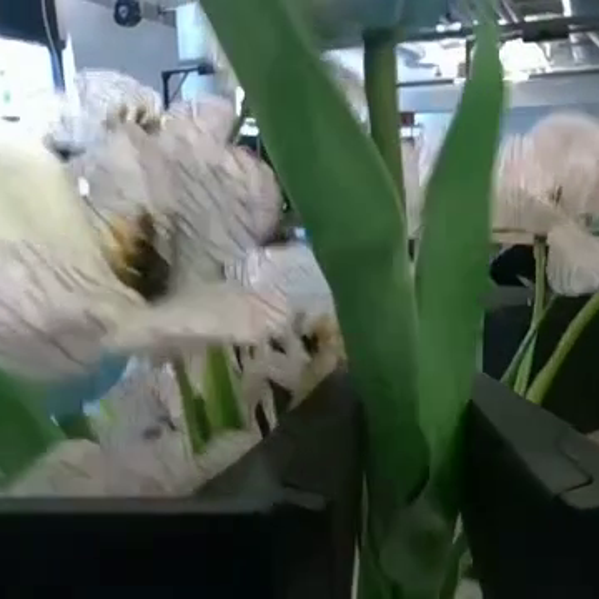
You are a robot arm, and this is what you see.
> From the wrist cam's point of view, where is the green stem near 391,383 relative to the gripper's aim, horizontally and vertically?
You'd go 0.006 metres left and 0.015 metres up.
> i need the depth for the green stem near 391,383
Estimated at 0.081 metres.
